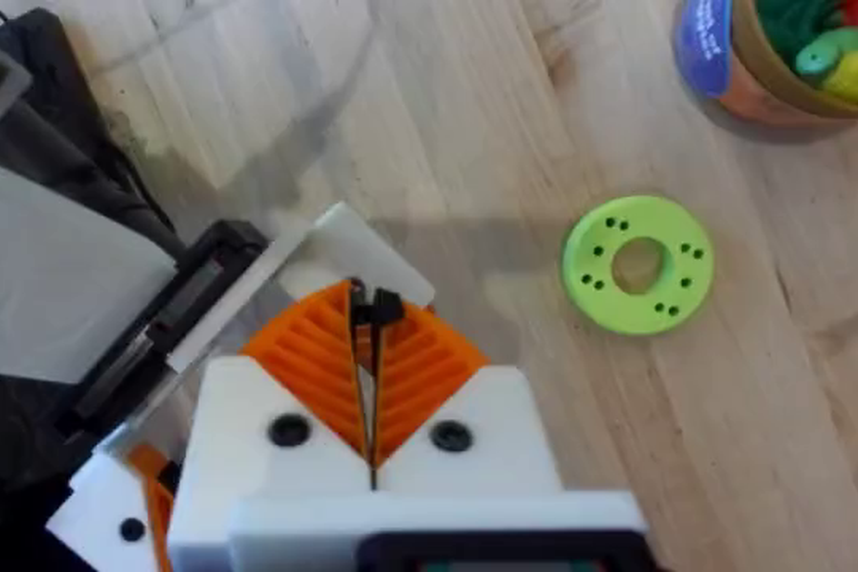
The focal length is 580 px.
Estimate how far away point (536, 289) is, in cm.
38.9
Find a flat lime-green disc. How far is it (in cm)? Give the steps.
Pixel: (637, 261)
Edges: (563, 265), (712, 265)
Span in pixels = 712 - 563 = 149 px
True span ≈ 9.0 cm
Depth = focal length × true span / span in pixels = 580 × 9.0 / 149 = 35.0 cm
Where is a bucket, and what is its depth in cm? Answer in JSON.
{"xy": [772, 72], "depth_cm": 27.9}
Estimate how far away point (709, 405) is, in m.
0.387
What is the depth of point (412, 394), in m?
0.141
